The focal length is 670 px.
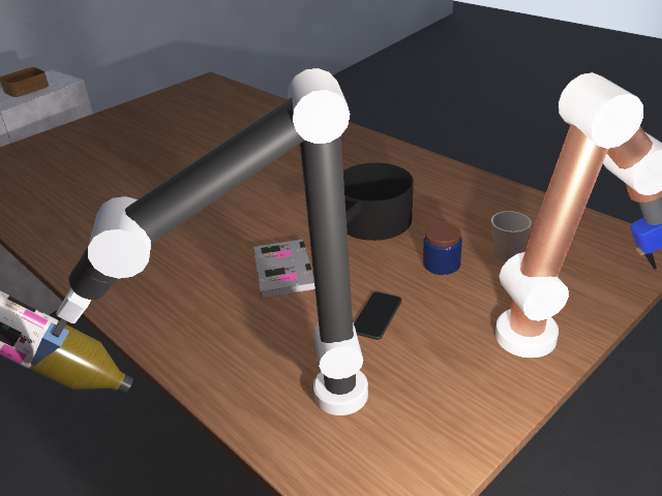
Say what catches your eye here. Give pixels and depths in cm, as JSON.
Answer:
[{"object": "phone", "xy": [377, 315], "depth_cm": 143.5}, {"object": "cup", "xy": [506, 239], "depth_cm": 153.1}, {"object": "jar", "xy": [442, 248], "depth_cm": 150.4}, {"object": "pot", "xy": [378, 213], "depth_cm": 163.5}]

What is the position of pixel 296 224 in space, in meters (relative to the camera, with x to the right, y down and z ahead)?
(-0.091, -0.061, 1.765)

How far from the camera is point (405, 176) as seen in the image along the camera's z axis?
1739 mm

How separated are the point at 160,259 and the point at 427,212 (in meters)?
0.697

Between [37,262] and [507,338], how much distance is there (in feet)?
3.784

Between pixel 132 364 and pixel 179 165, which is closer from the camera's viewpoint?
pixel 132 364

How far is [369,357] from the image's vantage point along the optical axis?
1.346 meters

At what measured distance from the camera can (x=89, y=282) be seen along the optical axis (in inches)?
36.72

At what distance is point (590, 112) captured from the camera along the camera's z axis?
3.468ft

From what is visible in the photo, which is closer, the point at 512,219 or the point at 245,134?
the point at 245,134

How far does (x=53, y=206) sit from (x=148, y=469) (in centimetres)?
90.1

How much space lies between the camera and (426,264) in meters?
1.553

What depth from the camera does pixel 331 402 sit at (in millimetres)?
1209

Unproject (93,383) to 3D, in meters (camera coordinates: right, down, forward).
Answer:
(-0.390, 0.223, 1.104)

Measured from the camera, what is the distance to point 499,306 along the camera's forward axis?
57.04 inches

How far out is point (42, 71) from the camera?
8.543 feet

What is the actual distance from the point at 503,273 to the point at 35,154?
1.629m

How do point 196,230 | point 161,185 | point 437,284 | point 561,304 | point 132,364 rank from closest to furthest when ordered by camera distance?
point 161,185 < point 561,304 < point 132,364 < point 437,284 < point 196,230
